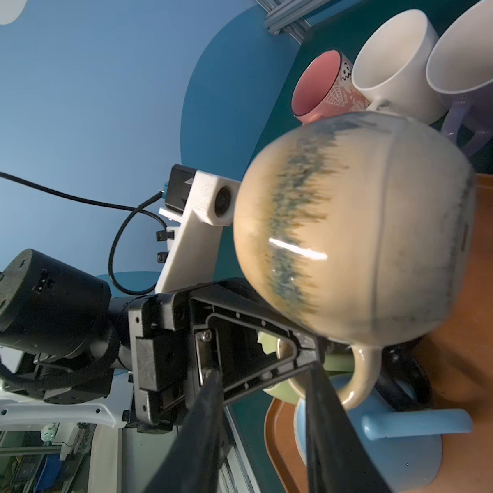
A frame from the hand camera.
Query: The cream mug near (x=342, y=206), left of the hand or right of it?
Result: right
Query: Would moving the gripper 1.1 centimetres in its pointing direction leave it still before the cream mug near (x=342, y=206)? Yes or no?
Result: yes
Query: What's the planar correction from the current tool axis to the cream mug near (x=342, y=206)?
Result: right by 3.0 centimetres and up by 5.4 centimetres
